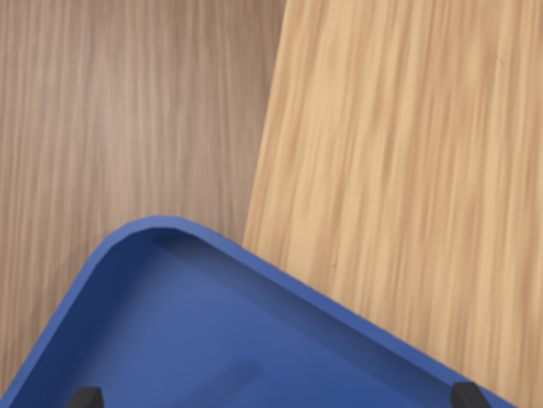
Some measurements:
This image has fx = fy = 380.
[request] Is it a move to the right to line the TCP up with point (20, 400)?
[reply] No
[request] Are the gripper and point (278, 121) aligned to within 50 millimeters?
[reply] No
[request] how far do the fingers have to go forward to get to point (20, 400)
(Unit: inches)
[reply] Estimated 2.2 inches.
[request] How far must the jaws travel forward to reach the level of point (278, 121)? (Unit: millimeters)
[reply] 132 millimeters or so.
